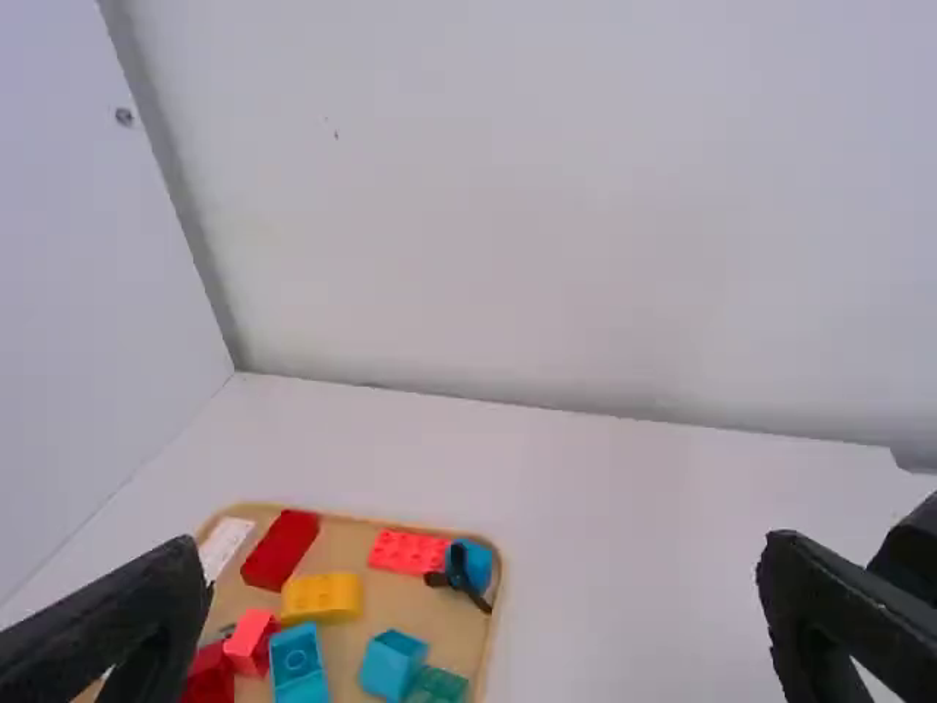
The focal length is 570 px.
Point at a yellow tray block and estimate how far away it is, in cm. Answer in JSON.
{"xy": [322, 596], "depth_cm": 42.0}
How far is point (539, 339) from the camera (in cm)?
60.6
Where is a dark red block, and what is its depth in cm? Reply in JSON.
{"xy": [281, 549], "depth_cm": 46.0}
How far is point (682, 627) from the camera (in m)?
0.405
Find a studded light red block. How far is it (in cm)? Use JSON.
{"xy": [409, 552], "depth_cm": 45.9}
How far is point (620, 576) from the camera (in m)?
0.443
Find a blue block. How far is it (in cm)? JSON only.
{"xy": [391, 665], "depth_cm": 36.6}
